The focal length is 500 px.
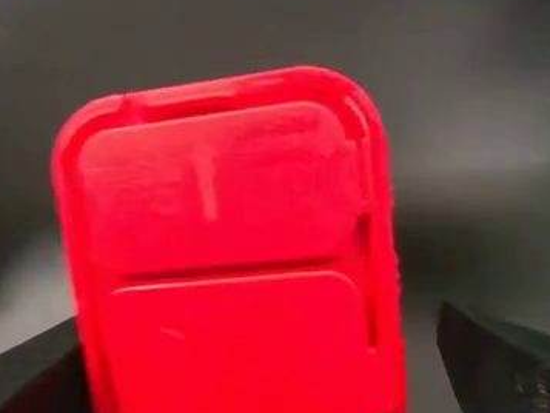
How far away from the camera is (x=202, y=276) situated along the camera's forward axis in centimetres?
7.2

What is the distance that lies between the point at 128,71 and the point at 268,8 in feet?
0.149

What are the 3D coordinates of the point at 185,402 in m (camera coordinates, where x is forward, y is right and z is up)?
(0.072, -0.013, -0.029)

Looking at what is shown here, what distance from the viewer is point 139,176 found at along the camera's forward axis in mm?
70

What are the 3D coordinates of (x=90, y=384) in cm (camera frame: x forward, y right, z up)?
(7.5, -2.9, -2.8)

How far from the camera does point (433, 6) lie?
0.141 m

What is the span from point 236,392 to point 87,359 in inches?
0.92

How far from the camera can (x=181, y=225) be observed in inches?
2.79

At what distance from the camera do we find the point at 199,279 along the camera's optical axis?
0.234ft

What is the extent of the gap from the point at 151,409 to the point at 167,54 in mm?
108

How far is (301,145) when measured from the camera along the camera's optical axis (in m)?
0.069

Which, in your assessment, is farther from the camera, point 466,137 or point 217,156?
point 466,137

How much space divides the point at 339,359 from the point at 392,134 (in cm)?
8.9

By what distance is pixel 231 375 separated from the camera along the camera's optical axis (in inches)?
2.80

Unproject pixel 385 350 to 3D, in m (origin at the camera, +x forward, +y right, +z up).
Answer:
(0.070, 0.015, -0.020)

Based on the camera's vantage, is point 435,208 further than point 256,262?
Yes

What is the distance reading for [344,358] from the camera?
70mm

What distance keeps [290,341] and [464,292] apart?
0.094m

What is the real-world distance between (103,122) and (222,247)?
25 mm

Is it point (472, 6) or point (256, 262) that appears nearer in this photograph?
point (256, 262)

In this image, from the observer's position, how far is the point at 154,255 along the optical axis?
0.071 metres
